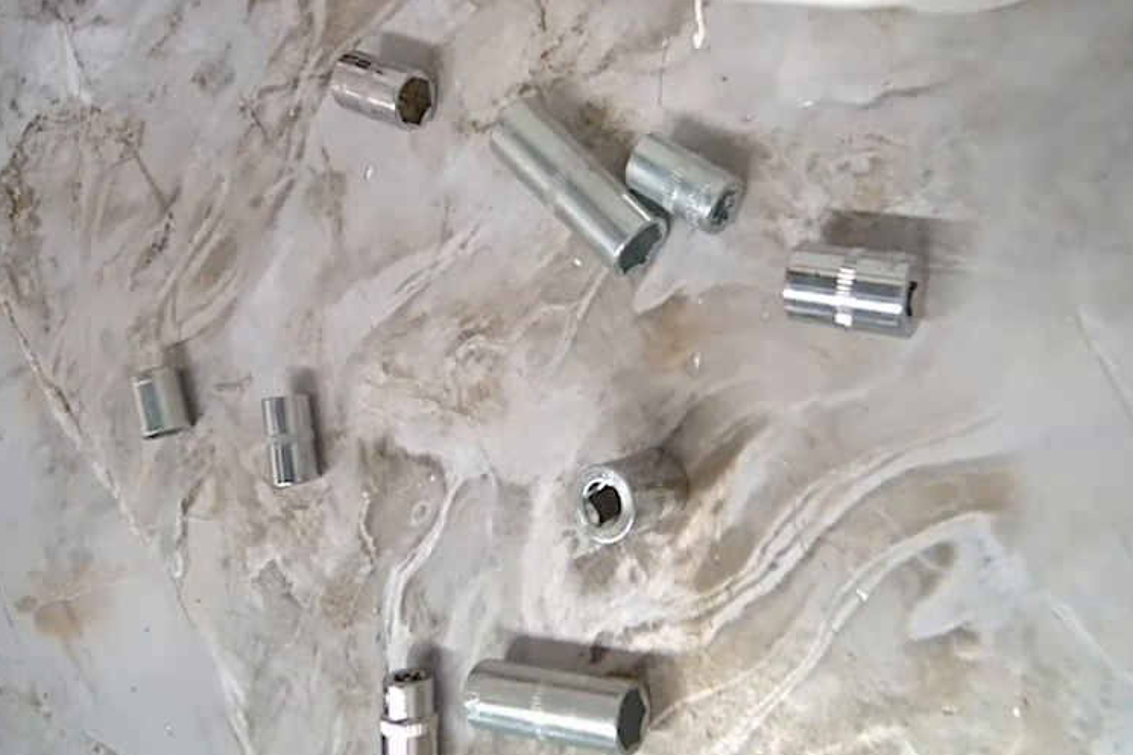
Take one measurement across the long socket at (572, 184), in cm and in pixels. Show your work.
Physical size ≈ 5.0 cm
Opposite edges: (501, 117), (649, 257)
Apparent size = sqrt((649 - 501)^2 + (257 - 117)^2) = 204 px
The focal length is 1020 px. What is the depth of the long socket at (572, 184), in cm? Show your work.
Depth = focal length * physical size / apparent size = 1020 * 5.0 / 204 = 25.0 cm
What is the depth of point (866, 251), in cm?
22.0
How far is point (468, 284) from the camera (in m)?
0.28
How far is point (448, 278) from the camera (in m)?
0.28
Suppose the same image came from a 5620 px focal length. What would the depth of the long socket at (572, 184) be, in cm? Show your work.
Depth = focal length * physical size / apparent size = 5620 * 5.0 / 204 = 137.7 cm
